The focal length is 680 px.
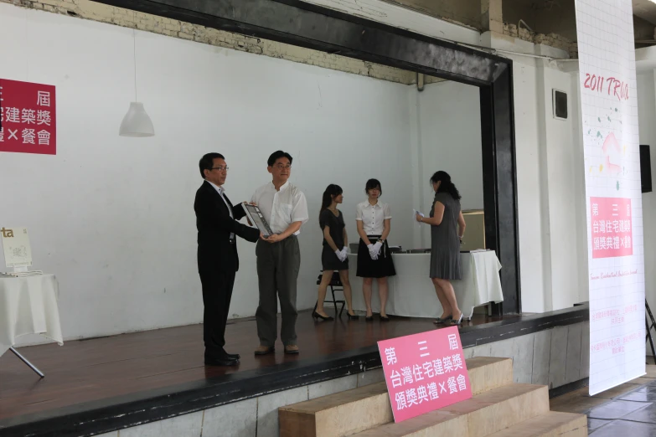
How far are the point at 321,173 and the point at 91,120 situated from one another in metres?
3.29

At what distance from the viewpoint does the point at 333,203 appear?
7406 millimetres

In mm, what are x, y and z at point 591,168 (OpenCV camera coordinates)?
(2078, -393, 5332)

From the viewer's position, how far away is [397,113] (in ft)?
33.6

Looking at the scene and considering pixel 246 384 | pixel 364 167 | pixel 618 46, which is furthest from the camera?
pixel 364 167

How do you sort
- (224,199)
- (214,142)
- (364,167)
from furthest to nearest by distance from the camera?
(364,167), (214,142), (224,199)

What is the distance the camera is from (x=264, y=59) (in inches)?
332

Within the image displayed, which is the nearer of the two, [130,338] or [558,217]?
[130,338]

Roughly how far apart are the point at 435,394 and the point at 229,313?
3882 mm

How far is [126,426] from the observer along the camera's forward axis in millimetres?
3271

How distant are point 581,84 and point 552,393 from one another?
3.03 meters

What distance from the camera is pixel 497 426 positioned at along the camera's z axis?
454 cm

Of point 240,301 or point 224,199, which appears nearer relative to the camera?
point 224,199

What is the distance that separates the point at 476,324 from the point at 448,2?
3935mm

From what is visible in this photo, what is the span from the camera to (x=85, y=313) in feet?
21.9

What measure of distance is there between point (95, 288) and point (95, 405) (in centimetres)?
373

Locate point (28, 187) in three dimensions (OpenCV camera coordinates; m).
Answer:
(-2.80, -0.29, 6.33)

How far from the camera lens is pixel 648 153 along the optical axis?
8.40m

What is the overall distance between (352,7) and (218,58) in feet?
6.11

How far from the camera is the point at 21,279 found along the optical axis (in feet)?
14.4

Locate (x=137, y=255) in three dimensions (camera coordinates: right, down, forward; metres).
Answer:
(-2.01, 0.39, 7.15)

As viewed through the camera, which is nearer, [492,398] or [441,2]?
[492,398]

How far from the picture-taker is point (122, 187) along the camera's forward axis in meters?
7.03
